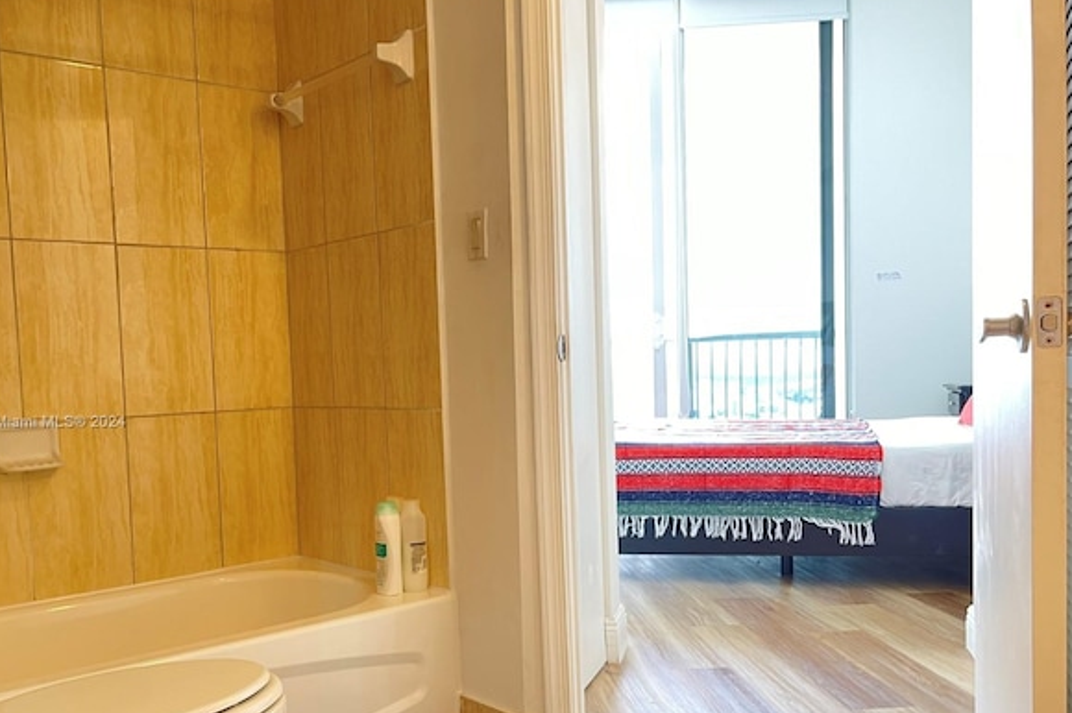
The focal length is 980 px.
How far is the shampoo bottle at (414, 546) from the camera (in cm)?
242.8
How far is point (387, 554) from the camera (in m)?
2.400
